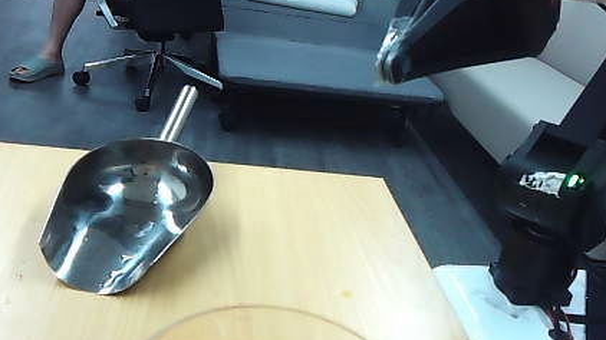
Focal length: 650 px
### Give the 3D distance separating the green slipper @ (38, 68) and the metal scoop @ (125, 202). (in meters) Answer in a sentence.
I'd say 2.853 meters.

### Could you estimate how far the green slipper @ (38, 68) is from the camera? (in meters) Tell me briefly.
3.140 meters from the camera.

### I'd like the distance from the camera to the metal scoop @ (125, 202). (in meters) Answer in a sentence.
The camera is 0.576 meters from the metal scoop @ (125, 202).

